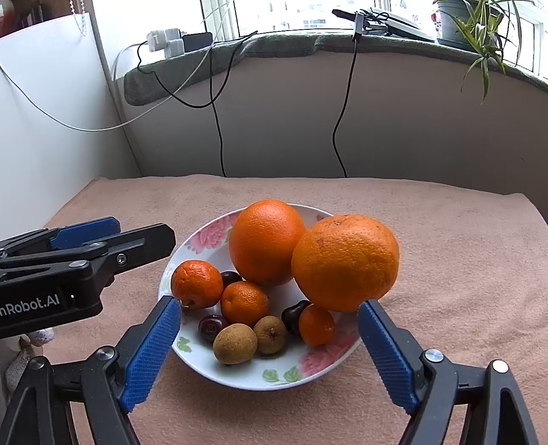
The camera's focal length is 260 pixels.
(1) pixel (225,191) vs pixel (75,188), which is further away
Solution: Between pixel (225,191) and pixel (75,188), the object deeper in the scene is pixel (75,188).
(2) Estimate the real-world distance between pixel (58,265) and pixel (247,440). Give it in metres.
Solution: Measured point to point, pixel (58,265) and pixel (247,440) are 0.152 m apart.
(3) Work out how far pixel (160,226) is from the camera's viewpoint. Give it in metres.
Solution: Seen from the camera, pixel (160,226) lies at a depth of 0.129 m.
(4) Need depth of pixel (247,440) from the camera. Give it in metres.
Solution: Pixel (247,440) lies at roughly 0.126 m from the camera.
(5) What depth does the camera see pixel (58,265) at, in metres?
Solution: Relative to the camera, pixel (58,265) sits at a depth of 0.073 m.
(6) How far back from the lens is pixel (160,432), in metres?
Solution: The photo places pixel (160,432) at a depth of 0.129 m.
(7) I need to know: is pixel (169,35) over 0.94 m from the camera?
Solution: no
